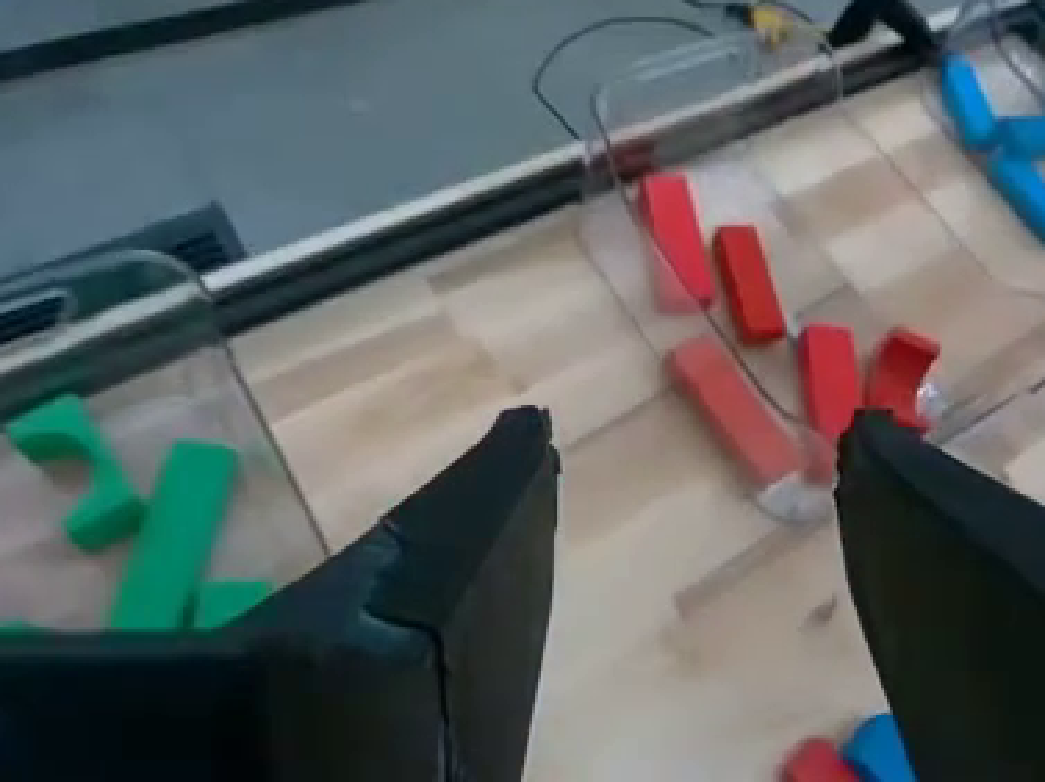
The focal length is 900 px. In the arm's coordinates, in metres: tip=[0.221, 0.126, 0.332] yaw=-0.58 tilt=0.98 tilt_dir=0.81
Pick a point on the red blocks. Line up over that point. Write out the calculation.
Red blocks: pixel (749, 281)
Going straight down, the gripper lands at: (446, 777)
Error right in the picture ≈ 0.149 m
Error up in the picture ≈ 0.265 m
Picture right, in the arm's axes = (cos(yaw), sin(yaw)) = (cos(-0.58), sin(-0.58)) = (0.836, -0.548)
Picture up, in the arm's axes = (-sin(yaw), cos(yaw)) = (0.548, 0.836)
Move = error right · picture right + error up · picture up = 0.149 · (0.836, -0.548) + 0.265 · (0.548, 0.836) = (0.270, 0.140) m
New position = tip + move = (0.221, 0.126) + (0.270, 0.140) = (0.491, 0.266) m
Distance to move = √(0.270² + 0.140²) = 0.304 m
Lined up before moving (within 0.02 m)? 0.304 ≥ 0.02, so no
